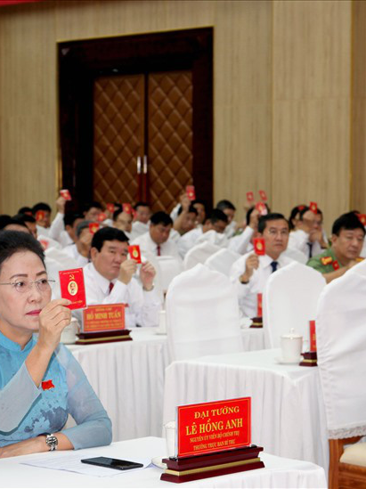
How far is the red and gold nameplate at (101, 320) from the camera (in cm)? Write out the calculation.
Edges: (82, 319), (125, 317)
Physical size ≈ 20.4 cm
Size in the image = √((125 - 82)² + (319 - 317)²) = 43 px
Focal length ≈ 1020 px
Depth = focal length · physical size / size in the image = 1020 · 20.4 / 43 = 483.9 cm
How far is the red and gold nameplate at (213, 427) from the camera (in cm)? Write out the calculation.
Edges: (176, 432), (251, 422)
Physical size ≈ 16.9 cm
Size in the image = √((251 - 176)² + (432 - 422)²) = 76 px
Depth = focal length · physical size / size in the image = 1020 · 16.9 / 76 = 226.8 cm
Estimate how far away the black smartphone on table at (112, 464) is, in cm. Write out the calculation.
Edges: (83, 458), (140, 468)
Physical size ≈ 13.0 cm
Size in the image = √((140 - 83)² + (468 - 458)²) = 58 px
Depth = focal length · physical size / size in the image = 1020 · 13.0 / 58 = 228.6 cm
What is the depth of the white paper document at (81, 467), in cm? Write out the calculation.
Edges: (20, 463), (150, 459)
Physical size ≈ 30.1 cm
Size in the image = √((150 - 20)² + (463 - 459)²) = 130 px
Depth = focal length · physical size / size in the image = 1020 · 30.1 / 130 = 236.2 cm
